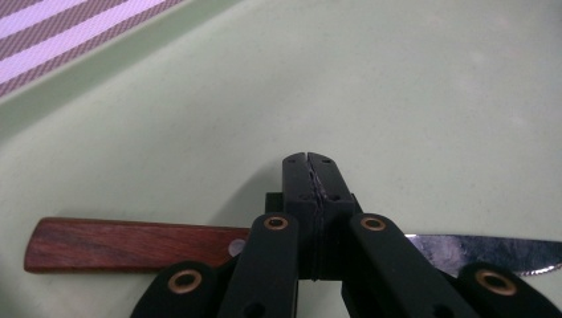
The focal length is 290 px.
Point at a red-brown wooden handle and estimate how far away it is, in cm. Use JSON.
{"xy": [74, 244], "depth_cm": 9.3}
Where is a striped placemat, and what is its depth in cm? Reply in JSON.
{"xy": [52, 29], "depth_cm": 13.5}
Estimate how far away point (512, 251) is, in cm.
10.0
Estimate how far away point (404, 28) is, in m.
0.17
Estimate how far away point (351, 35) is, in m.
0.16
